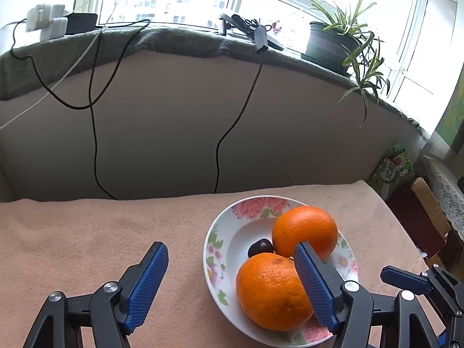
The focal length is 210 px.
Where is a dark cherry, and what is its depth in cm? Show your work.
Pixel: (262, 246)
Opposite edges: (248, 250), (272, 244)
Apparent size = sqrt((272 - 248)**2 + (250 - 244)**2) = 25 px
Actual size ~ 2.5 cm
Depth = focal length * actual size / apparent size = 210 * 2.5 / 25 = 21.0 cm
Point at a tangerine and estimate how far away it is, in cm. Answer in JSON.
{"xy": [272, 295], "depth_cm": 12.8}
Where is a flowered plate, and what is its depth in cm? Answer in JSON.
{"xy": [247, 221], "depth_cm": 23.8}
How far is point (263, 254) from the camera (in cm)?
16.3
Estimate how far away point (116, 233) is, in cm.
20.3
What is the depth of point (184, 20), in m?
0.790
